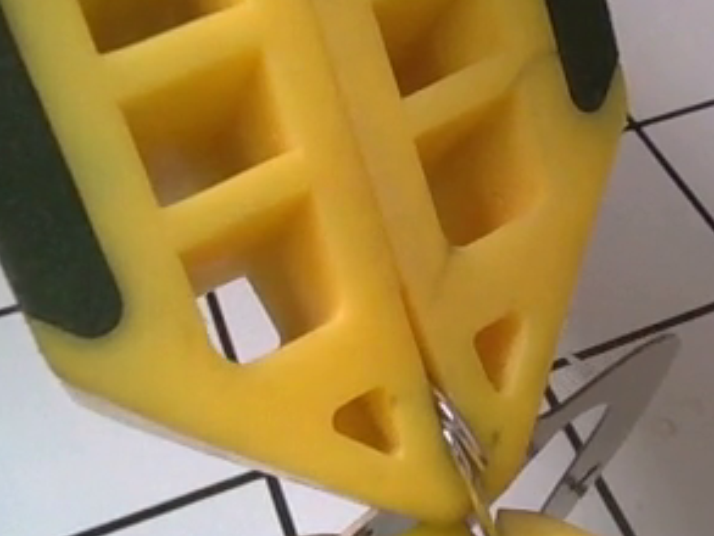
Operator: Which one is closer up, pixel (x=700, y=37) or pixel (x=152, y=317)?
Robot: pixel (x=152, y=317)
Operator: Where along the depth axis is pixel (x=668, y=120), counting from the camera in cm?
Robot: 42.6 cm
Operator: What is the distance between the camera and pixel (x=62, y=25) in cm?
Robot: 6.2 cm
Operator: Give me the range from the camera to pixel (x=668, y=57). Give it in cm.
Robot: 45.3 cm
